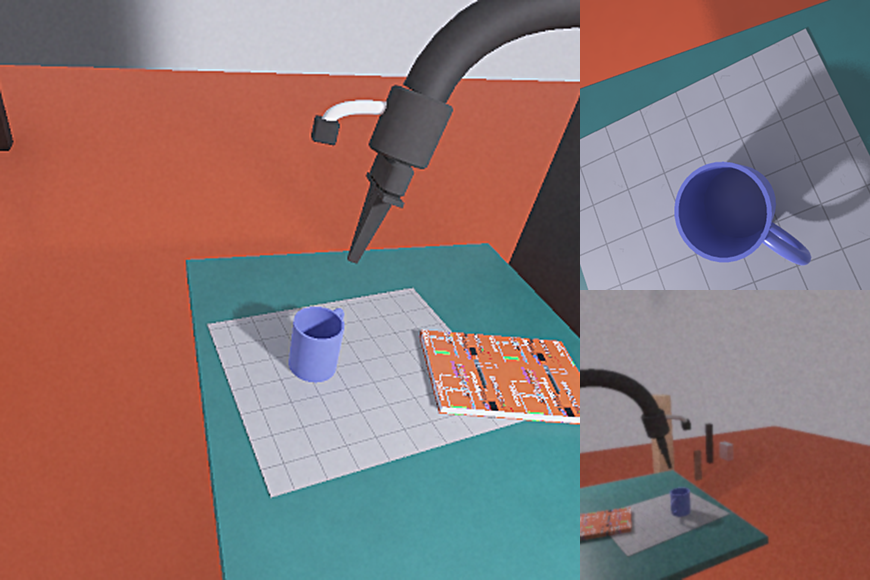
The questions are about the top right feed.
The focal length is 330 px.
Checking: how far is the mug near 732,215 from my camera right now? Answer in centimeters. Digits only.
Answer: 29.7
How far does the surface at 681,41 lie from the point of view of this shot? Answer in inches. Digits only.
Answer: 47.7
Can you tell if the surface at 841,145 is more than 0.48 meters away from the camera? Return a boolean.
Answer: false
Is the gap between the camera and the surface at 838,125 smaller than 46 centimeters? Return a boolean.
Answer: true
